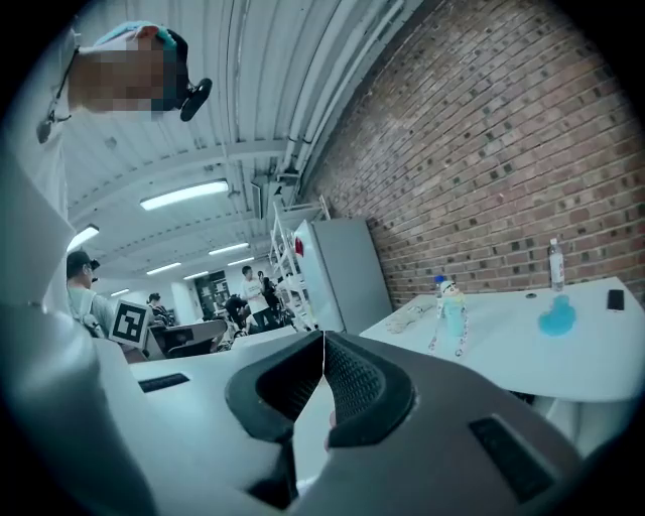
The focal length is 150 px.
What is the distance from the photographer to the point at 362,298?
1.125 metres

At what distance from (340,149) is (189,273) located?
16.157 feet

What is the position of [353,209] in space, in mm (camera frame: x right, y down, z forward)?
(298, -492, 1468)

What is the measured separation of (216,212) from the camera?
2721 mm

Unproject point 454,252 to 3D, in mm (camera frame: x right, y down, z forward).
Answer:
(763, -34, 731)

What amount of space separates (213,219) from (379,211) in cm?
341.4

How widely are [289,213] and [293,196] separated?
0.987 m

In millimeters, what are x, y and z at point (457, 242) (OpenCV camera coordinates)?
(760, -91, 702)

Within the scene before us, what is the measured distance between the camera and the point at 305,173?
7.146 ft

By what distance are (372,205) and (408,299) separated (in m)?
0.846

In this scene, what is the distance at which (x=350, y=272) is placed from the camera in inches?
44.08

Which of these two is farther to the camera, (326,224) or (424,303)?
(326,224)

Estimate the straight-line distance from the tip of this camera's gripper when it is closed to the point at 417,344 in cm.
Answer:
64.6

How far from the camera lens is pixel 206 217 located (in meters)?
2.737

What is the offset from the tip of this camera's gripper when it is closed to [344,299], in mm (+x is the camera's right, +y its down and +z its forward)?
(155, 245, 958)

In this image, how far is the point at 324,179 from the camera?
1802mm

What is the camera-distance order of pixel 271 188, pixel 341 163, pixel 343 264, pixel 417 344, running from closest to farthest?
pixel 417 344
pixel 343 264
pixel 341 163
pixel 271 188

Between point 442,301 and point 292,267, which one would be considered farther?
point 292,267

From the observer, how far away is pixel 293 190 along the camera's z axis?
2.380 m

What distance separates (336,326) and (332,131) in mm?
1893

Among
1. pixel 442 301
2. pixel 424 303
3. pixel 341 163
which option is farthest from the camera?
pixel 341 163

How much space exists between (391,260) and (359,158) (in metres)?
0.932

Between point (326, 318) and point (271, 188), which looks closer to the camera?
point (326, 318)

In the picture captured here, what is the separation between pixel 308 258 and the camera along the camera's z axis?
116.6cm

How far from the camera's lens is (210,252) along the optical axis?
3.754 m

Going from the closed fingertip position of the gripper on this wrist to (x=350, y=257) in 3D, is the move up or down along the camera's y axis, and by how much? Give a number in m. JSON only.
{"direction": "up", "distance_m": 0.059}

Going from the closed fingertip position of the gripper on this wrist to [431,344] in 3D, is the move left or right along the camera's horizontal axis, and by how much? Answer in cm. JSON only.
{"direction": "right", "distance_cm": 38.3}
